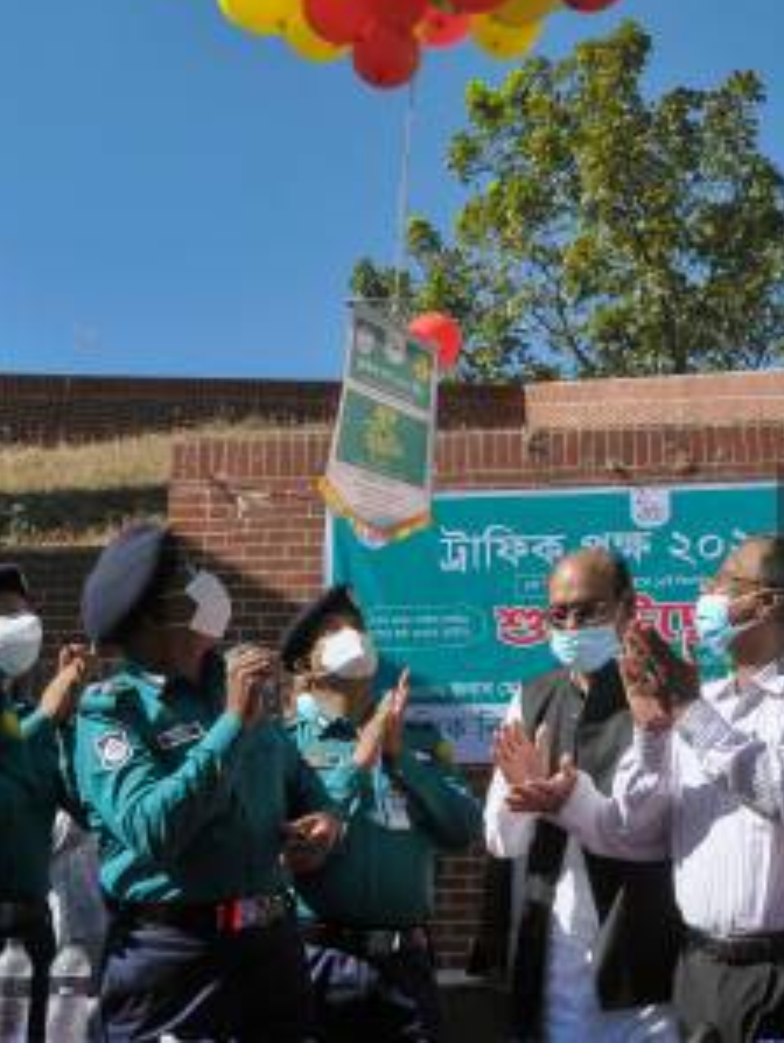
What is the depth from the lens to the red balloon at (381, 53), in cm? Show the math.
Edges: (351, 57), (420, 57)
Real size across the view ≈ 30.0 cm
Apparent size = 420 − 351 = 69 px
Focal length ≈ 1820 px
Depth = focal length × real size ÷ apparent size = 1820 × 30.0 ÷ 69 = 791.3 cm
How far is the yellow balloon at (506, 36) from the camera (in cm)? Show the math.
Edges: (471, 33), (536, 40)
Real size across the view ≈ 30.1 cm
Apparent size = √((536 − 471)² + (40 − 33)²) = 65 px
Depth = focal length × real size ÷ apparent size = 1820 × 30.1 ÷ 65 = 842.8 cm
